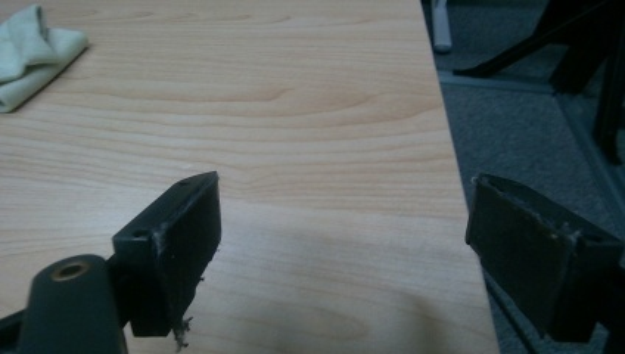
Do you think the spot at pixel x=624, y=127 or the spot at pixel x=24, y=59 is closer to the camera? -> The spot at pixel x=24, y=59
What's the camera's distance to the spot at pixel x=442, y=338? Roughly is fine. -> ~11cm
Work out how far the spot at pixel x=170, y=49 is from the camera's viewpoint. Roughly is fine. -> ~23cm
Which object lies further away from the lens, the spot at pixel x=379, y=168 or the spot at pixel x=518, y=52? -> The spot at pixel x=518, y=52
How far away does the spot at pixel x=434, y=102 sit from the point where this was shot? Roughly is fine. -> ~19cm
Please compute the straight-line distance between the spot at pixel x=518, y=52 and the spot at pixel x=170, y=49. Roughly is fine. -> ~136cm
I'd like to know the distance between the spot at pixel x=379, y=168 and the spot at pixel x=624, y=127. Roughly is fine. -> ~136cm
